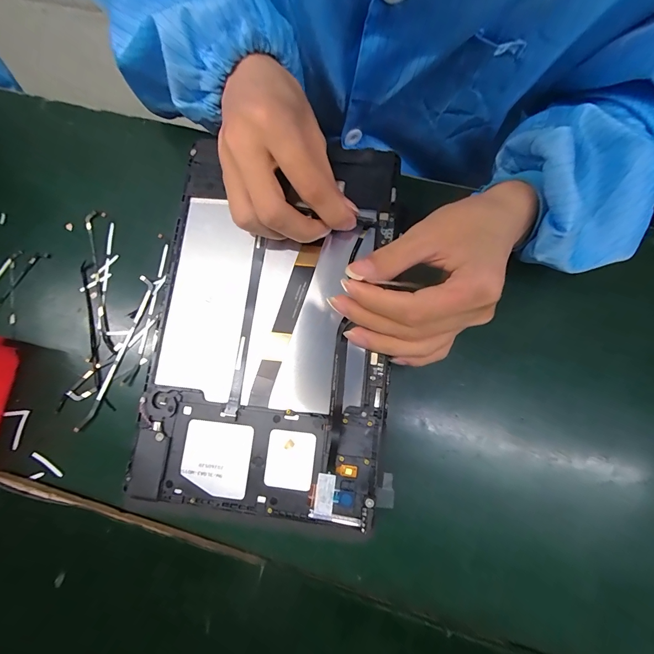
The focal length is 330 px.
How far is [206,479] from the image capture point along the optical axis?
19.6cm

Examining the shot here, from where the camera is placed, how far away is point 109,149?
1.108 ft

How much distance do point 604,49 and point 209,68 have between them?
0.274 metres

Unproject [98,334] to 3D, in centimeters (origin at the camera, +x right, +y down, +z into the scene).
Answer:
(-20.7, 0.7, 29.7)

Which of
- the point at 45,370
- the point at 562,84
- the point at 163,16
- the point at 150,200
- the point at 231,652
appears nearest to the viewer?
the point at 163,16

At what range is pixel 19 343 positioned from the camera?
0.295 m

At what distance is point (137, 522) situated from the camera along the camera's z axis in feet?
0.846

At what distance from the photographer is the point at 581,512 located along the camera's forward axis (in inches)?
10.07

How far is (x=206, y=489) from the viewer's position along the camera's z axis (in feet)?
0.639

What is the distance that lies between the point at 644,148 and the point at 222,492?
345 millimetres

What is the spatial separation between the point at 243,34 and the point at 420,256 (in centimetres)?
16.8

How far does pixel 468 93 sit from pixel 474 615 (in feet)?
1.329

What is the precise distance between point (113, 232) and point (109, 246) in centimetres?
1.5

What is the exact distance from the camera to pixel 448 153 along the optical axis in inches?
13.44

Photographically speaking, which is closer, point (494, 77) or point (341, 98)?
point (494, 77)

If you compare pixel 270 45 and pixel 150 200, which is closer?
pixel 270 45

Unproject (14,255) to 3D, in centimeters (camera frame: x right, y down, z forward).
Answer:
(-30.1, -6.9, 31.6)

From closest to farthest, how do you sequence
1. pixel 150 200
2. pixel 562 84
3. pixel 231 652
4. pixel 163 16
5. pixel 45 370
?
pixel 163 16
pixel 231 652
pixel 562 84
pixel 45 370
pixel 150 200

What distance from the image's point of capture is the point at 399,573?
248 millimetres

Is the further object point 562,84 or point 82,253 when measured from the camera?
point 82,253

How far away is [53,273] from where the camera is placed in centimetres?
31.2

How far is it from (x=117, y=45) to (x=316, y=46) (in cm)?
15.1

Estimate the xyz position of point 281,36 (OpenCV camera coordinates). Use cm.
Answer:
(-2.9, -18.6, 21.0)
